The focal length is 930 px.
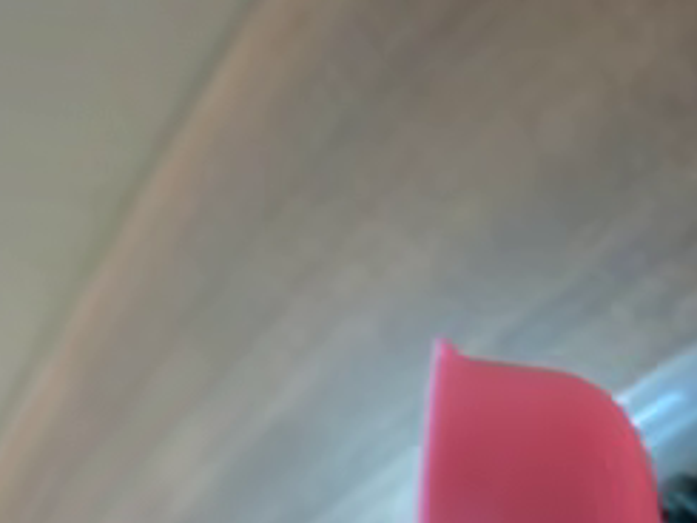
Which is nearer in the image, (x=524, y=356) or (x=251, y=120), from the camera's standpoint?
(x=524, y=356)

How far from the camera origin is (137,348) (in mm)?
559

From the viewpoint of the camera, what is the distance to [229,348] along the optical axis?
0.48 metres

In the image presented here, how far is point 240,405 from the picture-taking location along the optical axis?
47.1 cm

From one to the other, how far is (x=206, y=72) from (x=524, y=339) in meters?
0.26

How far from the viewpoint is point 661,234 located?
283mm

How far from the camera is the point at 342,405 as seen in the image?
40.6 centimetres

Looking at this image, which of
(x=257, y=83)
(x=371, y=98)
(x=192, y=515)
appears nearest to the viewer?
(x=371, y=98)

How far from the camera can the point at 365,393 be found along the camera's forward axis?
394 mm

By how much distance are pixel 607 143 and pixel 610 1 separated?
4.6 cm

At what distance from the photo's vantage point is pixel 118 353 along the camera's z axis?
58.0 centimetres

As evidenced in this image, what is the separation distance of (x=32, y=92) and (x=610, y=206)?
30.7cm

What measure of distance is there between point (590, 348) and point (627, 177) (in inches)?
2.27

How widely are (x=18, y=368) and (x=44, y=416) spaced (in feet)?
0.13

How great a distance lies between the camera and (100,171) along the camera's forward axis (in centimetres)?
54.2

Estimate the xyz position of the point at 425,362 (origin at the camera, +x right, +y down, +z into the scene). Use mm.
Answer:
(31, 40, 365)

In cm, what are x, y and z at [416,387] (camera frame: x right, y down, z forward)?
(2.8, 5.1, 36.8)

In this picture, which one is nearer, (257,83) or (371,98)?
(371,98)

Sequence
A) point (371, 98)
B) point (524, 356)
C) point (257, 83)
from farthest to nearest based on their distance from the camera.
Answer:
point (257, 83), point (371, 98), point (524, 356)

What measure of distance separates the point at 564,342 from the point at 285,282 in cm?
16.6

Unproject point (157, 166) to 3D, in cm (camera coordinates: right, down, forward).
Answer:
(-10.7, -5.4, 54.1)

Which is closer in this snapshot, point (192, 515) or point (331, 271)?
point (331, 271)

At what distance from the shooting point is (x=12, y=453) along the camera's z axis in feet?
2.36
